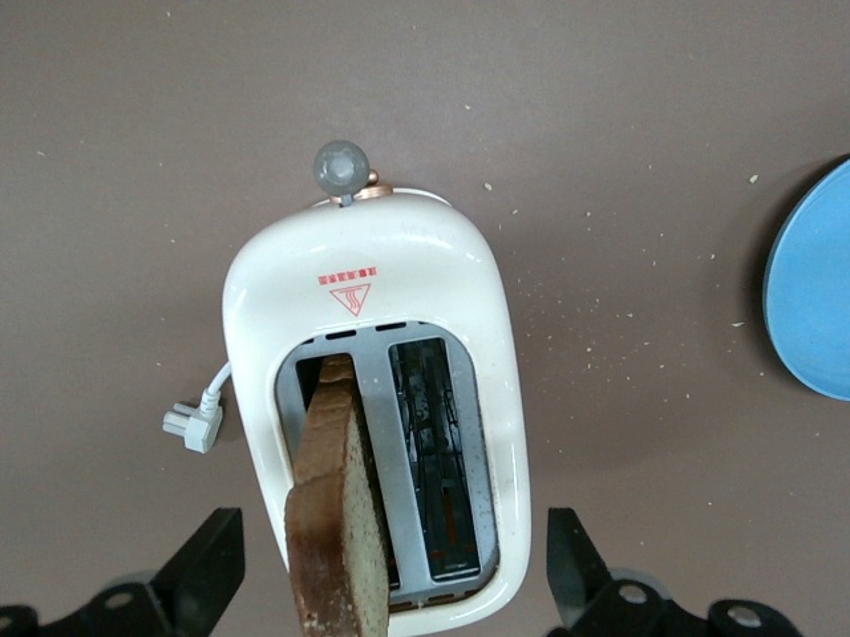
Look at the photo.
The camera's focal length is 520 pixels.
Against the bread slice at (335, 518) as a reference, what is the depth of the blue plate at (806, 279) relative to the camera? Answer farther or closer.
farther
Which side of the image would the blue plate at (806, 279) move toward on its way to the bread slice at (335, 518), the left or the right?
left
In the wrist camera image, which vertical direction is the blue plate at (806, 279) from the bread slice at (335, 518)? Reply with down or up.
up
